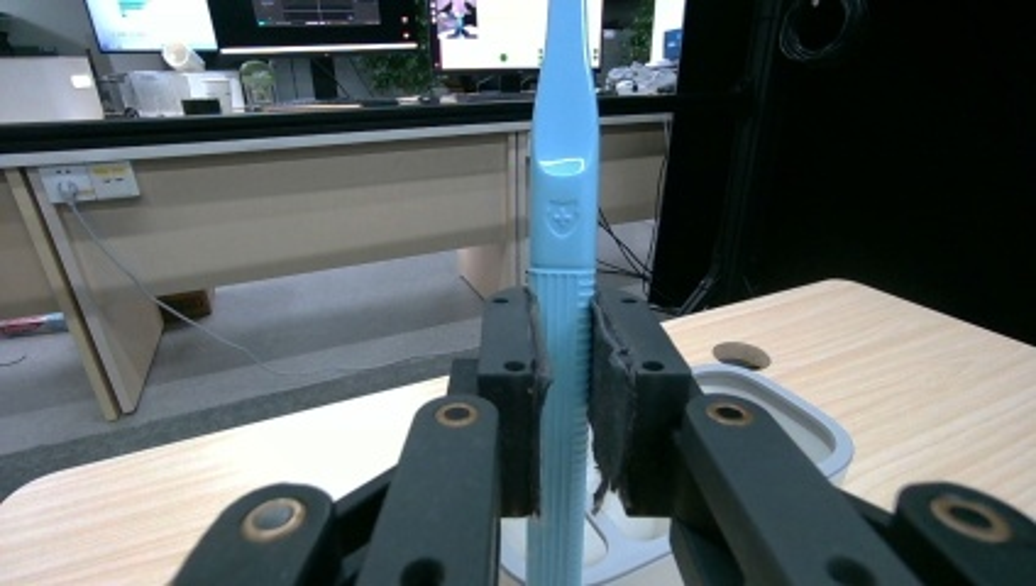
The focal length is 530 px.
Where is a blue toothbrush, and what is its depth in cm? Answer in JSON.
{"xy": [558, 303], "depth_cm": 9.6}
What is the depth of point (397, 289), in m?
2.234
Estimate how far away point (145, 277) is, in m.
1.353
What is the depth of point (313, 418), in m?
0.403
